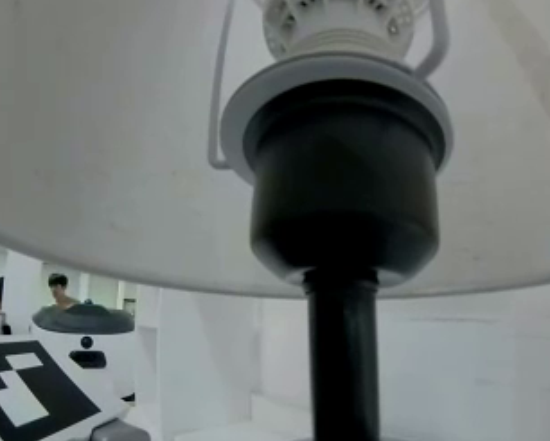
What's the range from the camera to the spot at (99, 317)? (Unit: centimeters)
111.7cm
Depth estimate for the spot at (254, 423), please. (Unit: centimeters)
52.7cm
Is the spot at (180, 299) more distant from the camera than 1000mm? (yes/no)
No
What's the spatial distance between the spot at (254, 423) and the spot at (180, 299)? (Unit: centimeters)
33.4cm
